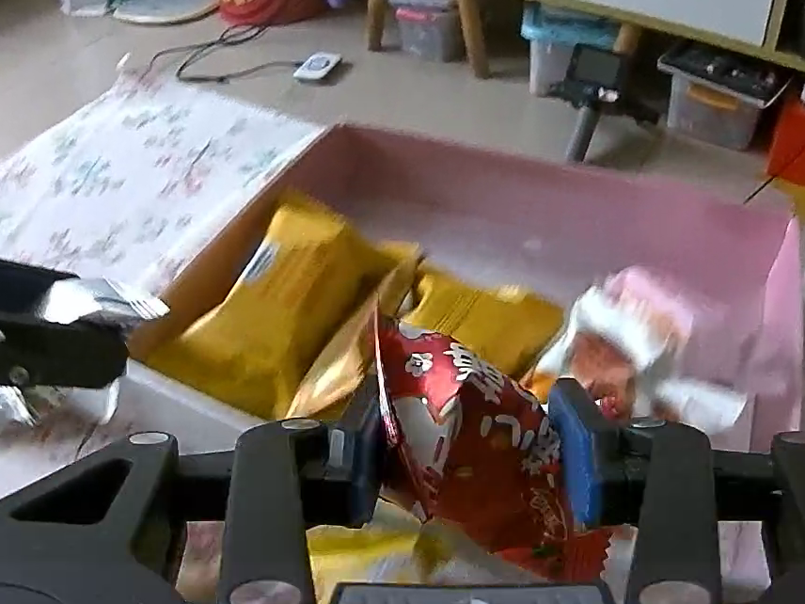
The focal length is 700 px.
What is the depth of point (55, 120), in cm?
111.5
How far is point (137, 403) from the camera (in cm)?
24.9
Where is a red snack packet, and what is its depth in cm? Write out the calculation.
Pixel: (474, 447)
Edges: (440, 517), (528, 391)
Apparent size = sqrt((528 - 440)^2 + (517 - 391)^2) = 154 px
Real size: about 2.8 cm
Distance = focal length * real size / apparent size = 700 * 2.8 / 154 = 12.7 cm
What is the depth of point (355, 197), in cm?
39.1
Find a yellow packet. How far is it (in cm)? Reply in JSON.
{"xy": [249, 353], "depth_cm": 25.8}
